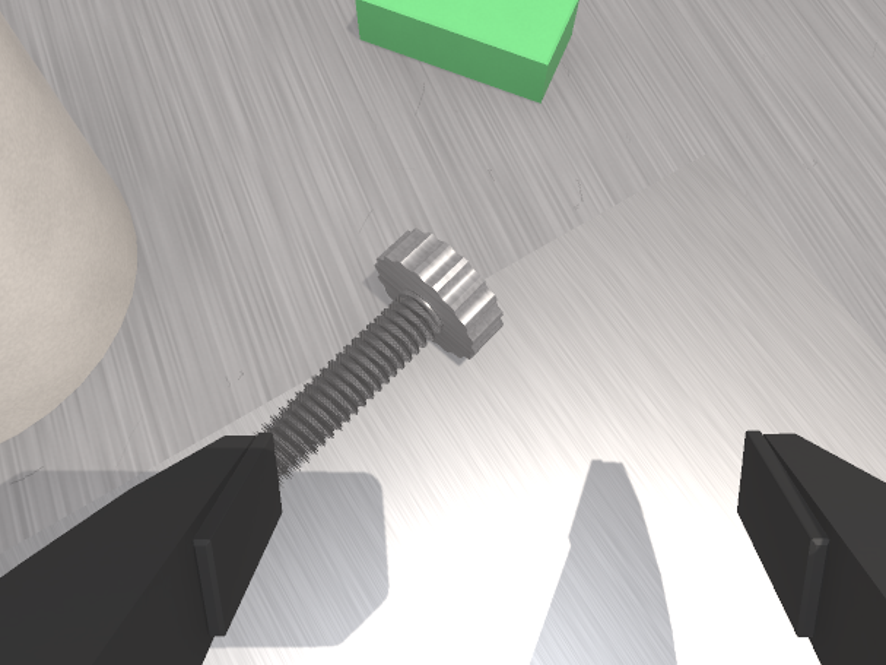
Measure the sideways offset of the block from the jaws. I need it in millimetres. A rough figure will do.
left by 9 millimetres
Which one's nearer to the gripper jaws — pixel (x=139, y=304) or the bolt?
1: the bolt 2: pixel (x=139, y=304)
1
distance gripper fingertips→pixel (x=64, y=48)?
1: 238 millimetres 2: 121 millimetres 3: 170 millimetres
3
What forward distance along the tool axis separates the fingertips from the block?
1: 161 millimetres 2: 243 millimetres 3: 71 millimetres 4: 107 millimetres
4
